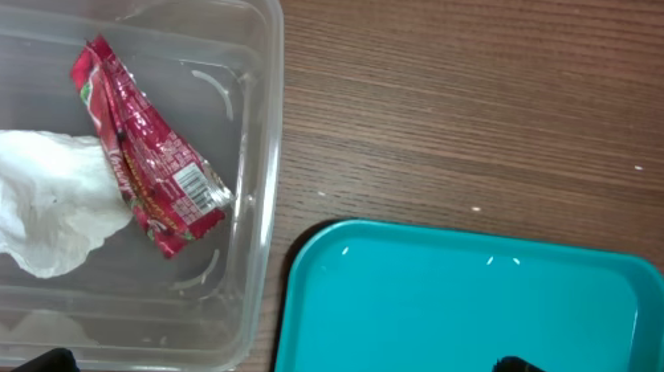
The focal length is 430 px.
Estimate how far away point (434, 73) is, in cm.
31.6
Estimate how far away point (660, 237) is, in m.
0.347
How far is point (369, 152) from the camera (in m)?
0.313
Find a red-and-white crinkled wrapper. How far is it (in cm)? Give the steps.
Position in the image: (176, 195)
Opposite edges: (73, 68), (205, 232)
Size in the image = √((205 − 73)² + (232 − 68)²) = 211 px
Actual size ≈ 13.2 cm
Depth = focal length × actual size / size in the image = 430 × 13.2 / 211 = 26.9 cm
